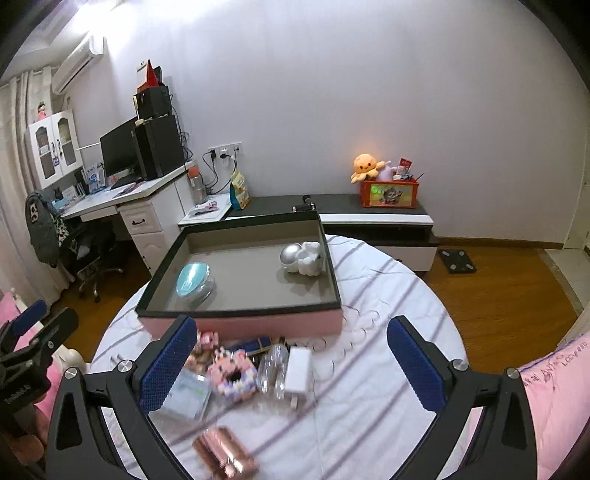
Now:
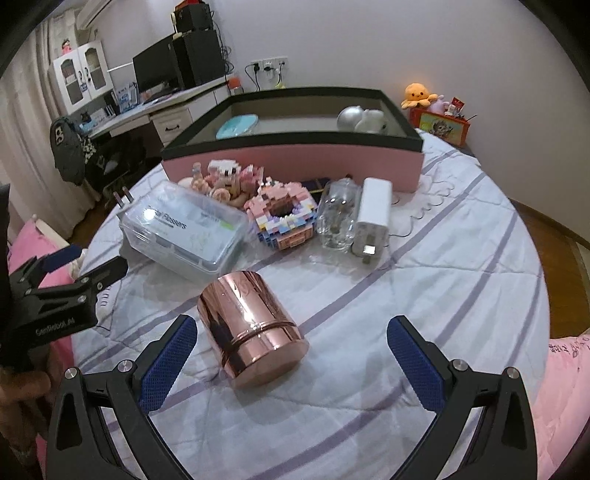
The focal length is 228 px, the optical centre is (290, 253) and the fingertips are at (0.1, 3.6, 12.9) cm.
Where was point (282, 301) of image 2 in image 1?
[242, 439]
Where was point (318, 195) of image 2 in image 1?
[259, 357]
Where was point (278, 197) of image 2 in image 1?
[229, 370]
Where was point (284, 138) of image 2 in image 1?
[230, 314]
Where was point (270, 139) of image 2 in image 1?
[220, 314]
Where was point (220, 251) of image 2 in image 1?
[198, 410]
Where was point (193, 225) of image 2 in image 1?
[176, 393]
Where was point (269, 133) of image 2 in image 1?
[219, 310]
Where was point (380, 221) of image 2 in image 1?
[300, 387]
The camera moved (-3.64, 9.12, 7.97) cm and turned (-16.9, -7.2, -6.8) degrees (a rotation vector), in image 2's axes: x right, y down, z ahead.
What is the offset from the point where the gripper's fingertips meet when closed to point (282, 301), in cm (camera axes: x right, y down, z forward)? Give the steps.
In image 1: (242, 439)
Lens distortion: too large to triangulate
Estimated depth: about 14.8 cm
Right of the camera = (x - centre x) * depth / focal length = (282 - 290) * 14.8 / 228 = -0.5 cm
Down from the camera = (y - centre y) * depth / focal length = (301 - 253) * 14.8 / 228 = 3.1 cm
Offset = (right, down, depth) - fingertips = (-0.5, 3.1, 14.8) - (0.1, 3.6, 12.9) = (-0.6, -0.5, 1.9) cm
Is that point where the fingertips would close? no
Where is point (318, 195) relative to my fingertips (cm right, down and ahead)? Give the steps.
In image 1: (259, 357)
Lens distortion: too large to triangulate
Estimated depth: about 19.7 cm
Right of the camera = (x - centre x) * depth / focal length = (318 - 290) * 19.7 / 228 = 2.4 cm
Down from the camera = (y - centre y) * depth / focal length = (195 - 253) * 19.7 / 228 = -5.0 cm
Offset = (right, down, depth) - fingertips = (2.4, -5.0, 19.7) - (0.1, 3.6, 12.9) = (2.3, -8.6, 6.8) cm
Is that point where the fingertips would close? no
